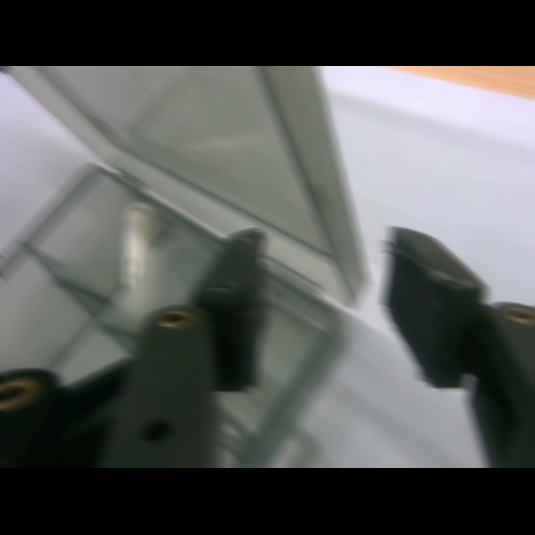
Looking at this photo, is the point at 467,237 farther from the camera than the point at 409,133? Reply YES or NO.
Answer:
NO
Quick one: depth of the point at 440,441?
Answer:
5.7 inches
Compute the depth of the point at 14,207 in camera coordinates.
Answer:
12.9 inches
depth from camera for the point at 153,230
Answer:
8.4 inches
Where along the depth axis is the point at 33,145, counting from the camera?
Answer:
14.3 inches
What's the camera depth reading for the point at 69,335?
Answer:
9.0 inches
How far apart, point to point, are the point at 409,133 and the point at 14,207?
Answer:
12.7 inches
